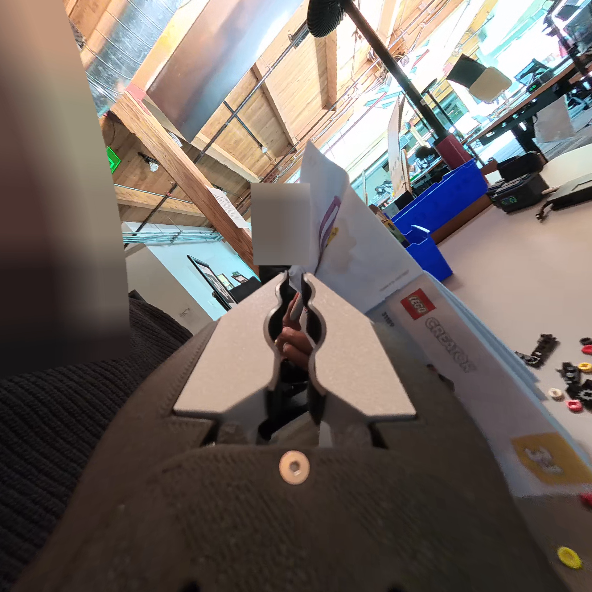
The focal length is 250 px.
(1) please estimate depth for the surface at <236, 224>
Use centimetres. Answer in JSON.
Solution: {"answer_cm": 199.3}
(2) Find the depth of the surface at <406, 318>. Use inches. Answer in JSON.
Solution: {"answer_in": 5.9}
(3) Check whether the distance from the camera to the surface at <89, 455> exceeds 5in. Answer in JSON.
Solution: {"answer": true}
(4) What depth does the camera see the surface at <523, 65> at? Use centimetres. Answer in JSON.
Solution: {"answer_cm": 399.4}
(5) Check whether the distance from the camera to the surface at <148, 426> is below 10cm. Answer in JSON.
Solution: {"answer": true}
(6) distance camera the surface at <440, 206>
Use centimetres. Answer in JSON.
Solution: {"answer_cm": 74.4}
